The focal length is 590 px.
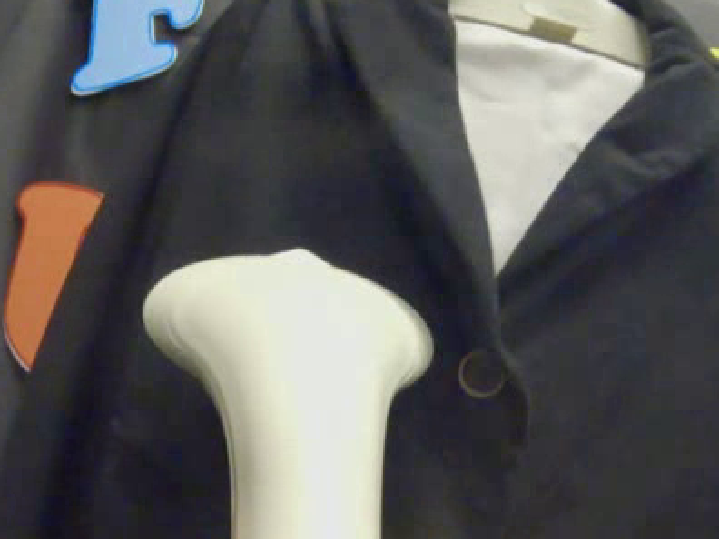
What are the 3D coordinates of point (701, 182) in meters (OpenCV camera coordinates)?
(0.183, -0.060, 0.272)

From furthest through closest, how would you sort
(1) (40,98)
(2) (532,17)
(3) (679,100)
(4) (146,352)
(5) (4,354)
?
(1) (40,98) → (5) (4,354) → (2) (532,17) → (3) (679,100) → (4) (146,352)

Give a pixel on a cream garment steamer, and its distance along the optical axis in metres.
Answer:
[298,538], 0.108 metres

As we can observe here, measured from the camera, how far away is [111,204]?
0.952ft

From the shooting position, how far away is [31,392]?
25.2 centimetres

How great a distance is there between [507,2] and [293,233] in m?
0.242

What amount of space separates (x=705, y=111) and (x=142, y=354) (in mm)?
332

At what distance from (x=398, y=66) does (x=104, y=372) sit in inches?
9.10

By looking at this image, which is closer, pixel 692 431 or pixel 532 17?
pixel 692 431

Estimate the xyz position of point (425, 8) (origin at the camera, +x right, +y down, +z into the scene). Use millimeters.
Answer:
(41, -177, 310)

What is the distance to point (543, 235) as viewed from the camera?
0.261 meters

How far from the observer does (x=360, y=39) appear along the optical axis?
29.2 cm

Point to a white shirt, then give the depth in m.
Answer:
[534,147], 0.292 m

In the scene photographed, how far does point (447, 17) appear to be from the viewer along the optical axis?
31.2 centimetres

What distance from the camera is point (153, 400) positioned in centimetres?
23.8

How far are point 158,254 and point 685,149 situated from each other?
0.277 meters

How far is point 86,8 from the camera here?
82.8 centimetres

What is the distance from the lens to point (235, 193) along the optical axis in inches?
10.93

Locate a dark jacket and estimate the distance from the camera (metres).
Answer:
(589, 374), 0.240 metres
